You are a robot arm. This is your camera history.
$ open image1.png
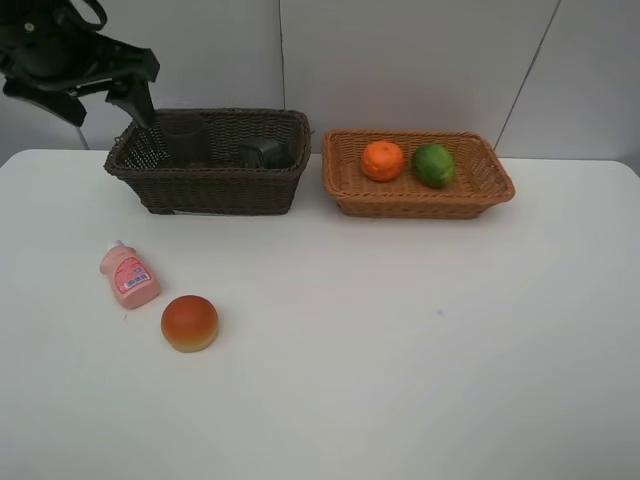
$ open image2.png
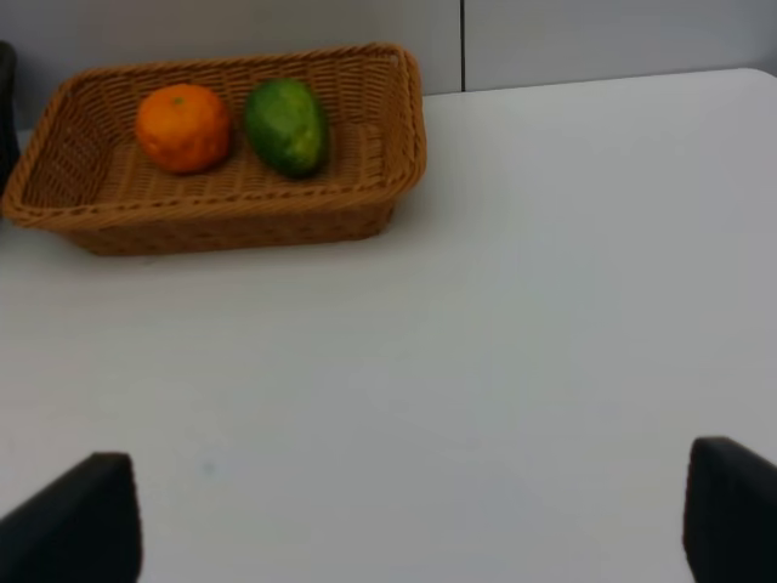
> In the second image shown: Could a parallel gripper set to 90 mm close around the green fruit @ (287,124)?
yep
